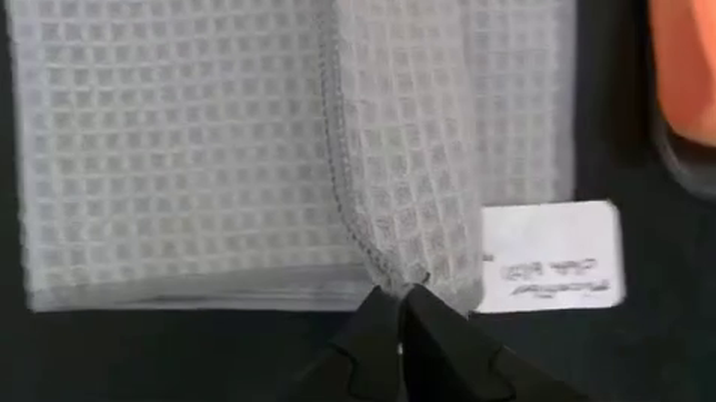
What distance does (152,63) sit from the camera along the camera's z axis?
0.164 metres

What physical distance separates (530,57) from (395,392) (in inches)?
5.80

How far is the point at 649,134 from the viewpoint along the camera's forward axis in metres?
0.177

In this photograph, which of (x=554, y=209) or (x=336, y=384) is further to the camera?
(x=554, y=209)

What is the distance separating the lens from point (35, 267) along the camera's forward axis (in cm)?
15.5

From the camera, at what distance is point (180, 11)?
165 mm

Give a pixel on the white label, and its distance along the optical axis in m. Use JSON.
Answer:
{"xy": [551, 255], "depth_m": 0.172}

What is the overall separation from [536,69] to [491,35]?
2.0 centimetres

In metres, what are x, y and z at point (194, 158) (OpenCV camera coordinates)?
(-0.055, -0.014, 0.162)

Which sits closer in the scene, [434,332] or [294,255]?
[434,332]

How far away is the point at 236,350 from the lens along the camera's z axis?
164 mm

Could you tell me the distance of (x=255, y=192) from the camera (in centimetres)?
16.3

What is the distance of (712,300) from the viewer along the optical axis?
0.176m

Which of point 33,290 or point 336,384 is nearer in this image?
point 336,384

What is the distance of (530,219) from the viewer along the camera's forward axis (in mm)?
172

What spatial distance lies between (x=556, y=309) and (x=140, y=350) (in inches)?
5.76

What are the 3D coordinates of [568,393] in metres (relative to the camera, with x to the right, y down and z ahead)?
(0.026, 0.024, 0.059)

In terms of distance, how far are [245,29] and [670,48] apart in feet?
0.451
